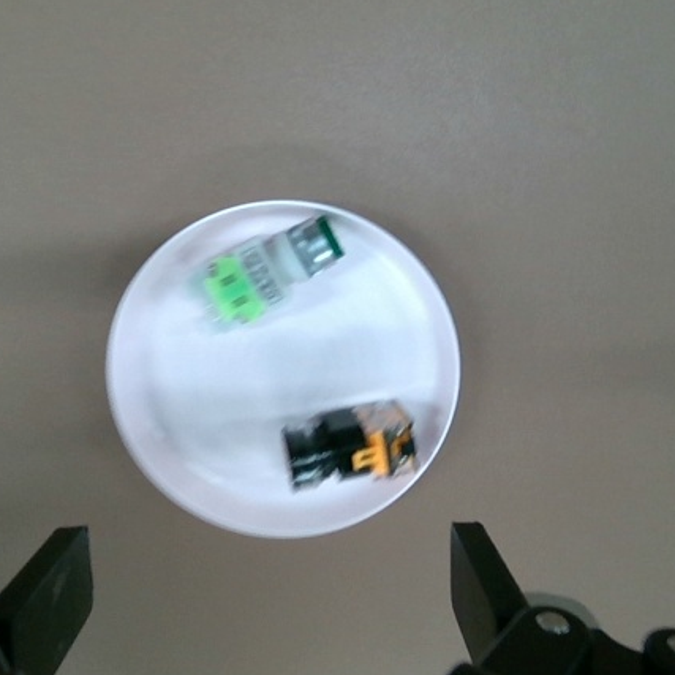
- width across the plate @ <182, 407>: 18.8 cm
- camera depth of the orange switch @ <350, 446>: 31.1 cm
- farther item, the plate @ <182, 407> vs the green-and-grey switch @ <261, 269>: The plate
